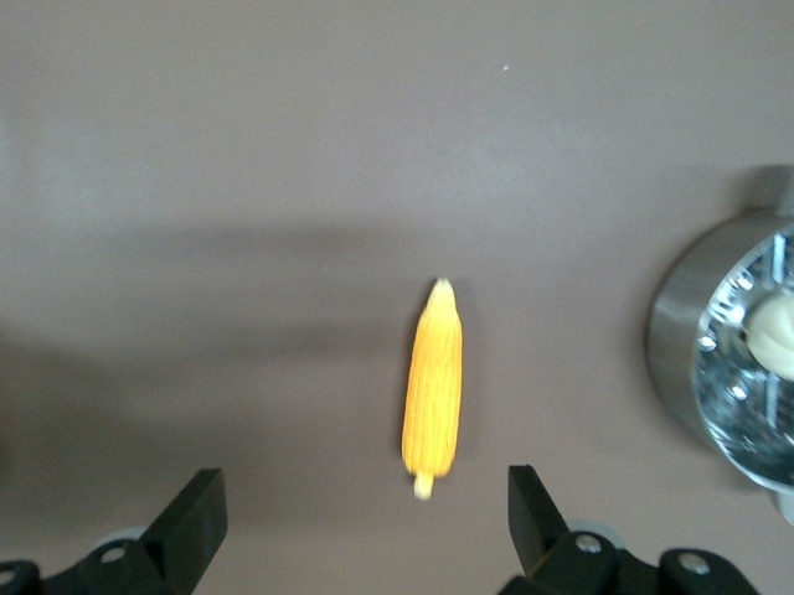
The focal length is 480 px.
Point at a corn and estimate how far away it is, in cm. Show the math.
Location: (433, 389)
Endpoints: (422, 500), (446, 279)
Size in the image = √((446 - 422)² + (500 - 279)²) = 222 px
Physical size ≈ 21.0 cm
Distance from the camera = focal length × physical size / size in the image = 480 × 21.0 / 222 = 45.4 cm
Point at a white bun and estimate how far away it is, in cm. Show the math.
Location: (774, 335)
Endpoints: (769, 298), (769, 371)
Size in the image = 371 - 298 = 73 px
Physical size ≈ 6.4 cm
Distance from the camera = focal length × physical size / size in the image = 480 × 6.4 / 73 = 42.1 cm
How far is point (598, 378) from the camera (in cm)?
45.2
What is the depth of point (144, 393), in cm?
46.5
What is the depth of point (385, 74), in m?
0.401
